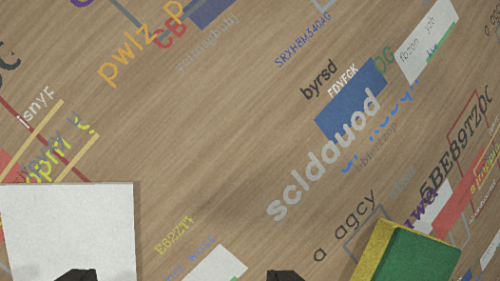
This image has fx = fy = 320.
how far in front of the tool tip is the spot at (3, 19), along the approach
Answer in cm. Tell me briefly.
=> Close to 5.1cm.
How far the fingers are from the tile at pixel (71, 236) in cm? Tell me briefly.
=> roughly 7.9cm
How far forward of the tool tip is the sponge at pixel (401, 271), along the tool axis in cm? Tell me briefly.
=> About 7.3cm, forward only.
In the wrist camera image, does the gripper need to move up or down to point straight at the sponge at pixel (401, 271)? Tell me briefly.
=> Move down in the image.
